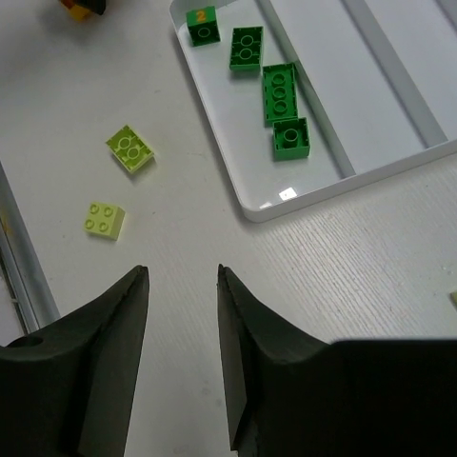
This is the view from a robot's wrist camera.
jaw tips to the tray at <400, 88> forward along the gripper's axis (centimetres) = 25.4
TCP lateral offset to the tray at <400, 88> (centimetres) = 20.0 to the right
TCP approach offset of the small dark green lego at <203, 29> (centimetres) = 34.6
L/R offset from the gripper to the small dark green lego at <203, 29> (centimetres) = 0.9 to the right
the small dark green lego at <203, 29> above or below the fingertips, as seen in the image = above
